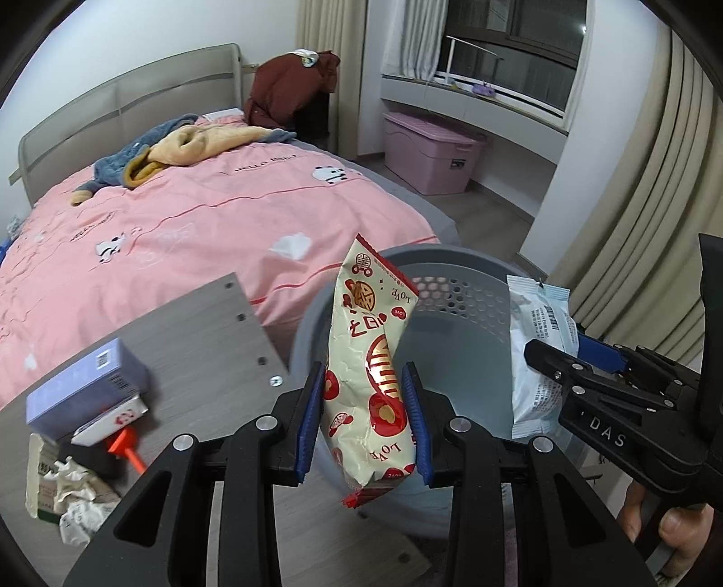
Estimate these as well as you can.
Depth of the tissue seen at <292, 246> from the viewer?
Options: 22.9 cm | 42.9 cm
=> 42.9 cm
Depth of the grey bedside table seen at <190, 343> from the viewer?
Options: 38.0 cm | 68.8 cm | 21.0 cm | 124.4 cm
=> 21.0 cm
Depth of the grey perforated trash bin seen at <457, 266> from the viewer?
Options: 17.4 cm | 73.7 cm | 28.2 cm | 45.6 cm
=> 28.2 cm
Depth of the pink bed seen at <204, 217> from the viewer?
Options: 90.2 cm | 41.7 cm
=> 41.7 cm
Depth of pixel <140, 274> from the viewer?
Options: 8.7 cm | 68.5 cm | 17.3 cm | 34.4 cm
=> 34.4 cm
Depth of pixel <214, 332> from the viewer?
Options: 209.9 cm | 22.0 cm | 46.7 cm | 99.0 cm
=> 22.0 cm
